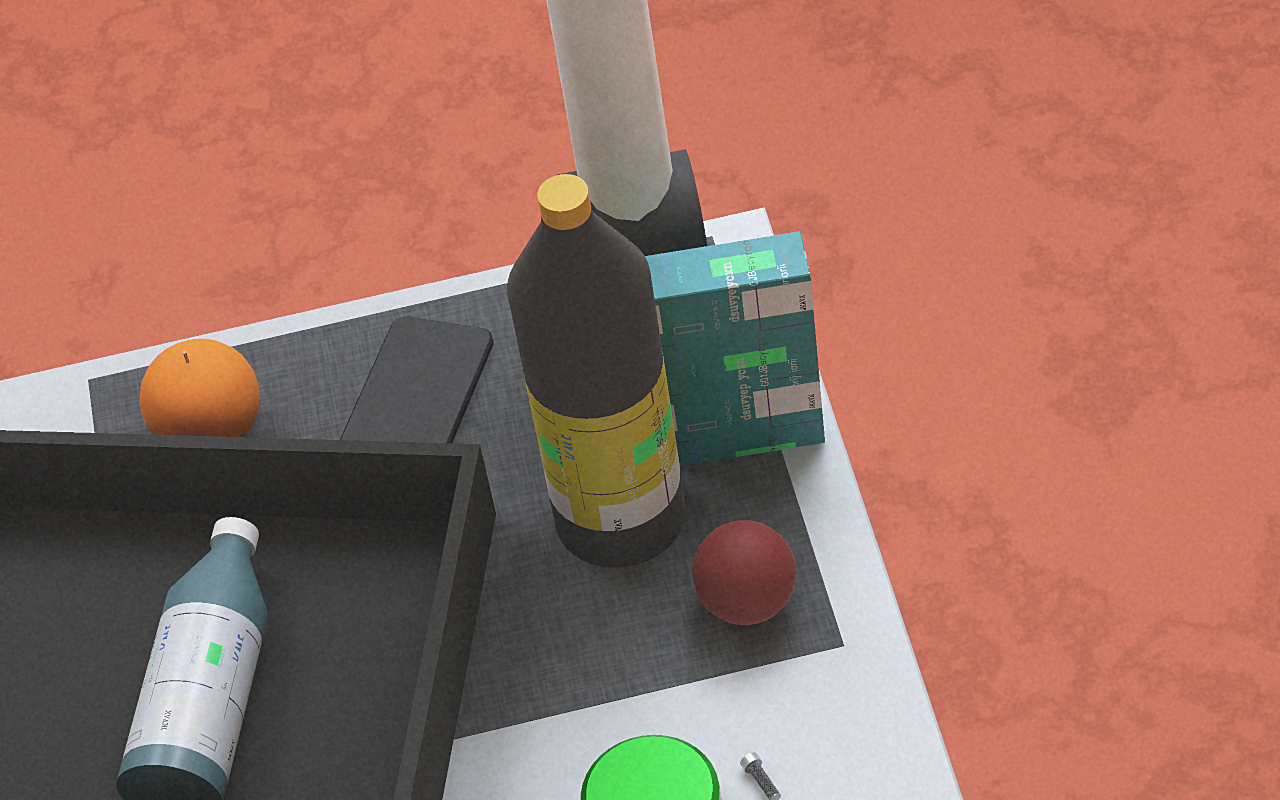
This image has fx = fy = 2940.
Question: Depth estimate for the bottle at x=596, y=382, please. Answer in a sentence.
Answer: From the viewpoint of this photo, the bottle at x=596, y=382 is 179 cm away.

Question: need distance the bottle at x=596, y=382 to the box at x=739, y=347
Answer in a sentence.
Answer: The segment joining the bottle at x=596, y=382 and the box at x=739, y=347 has a length of 14 cm.

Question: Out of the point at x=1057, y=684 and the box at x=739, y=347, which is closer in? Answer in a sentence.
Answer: Of the point at x=1057, y=684 and the box at x=739, y=347, the camera is closer to the box at x=739, y=347.

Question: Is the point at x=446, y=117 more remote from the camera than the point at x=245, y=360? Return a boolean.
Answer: True

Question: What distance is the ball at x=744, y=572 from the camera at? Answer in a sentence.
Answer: The ball at x=744, y=572 sits 185 cm from the camera.

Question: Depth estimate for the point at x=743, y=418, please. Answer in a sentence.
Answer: The camera's distance to the point at x=743, y=418 comes out to 195 cm.

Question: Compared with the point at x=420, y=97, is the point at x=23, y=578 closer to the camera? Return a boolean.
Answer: True

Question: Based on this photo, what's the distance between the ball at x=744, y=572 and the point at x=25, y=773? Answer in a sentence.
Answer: A string stretched from the ball at x=744, y=572 to the point at x=25, y=773 would measure 48 cm.

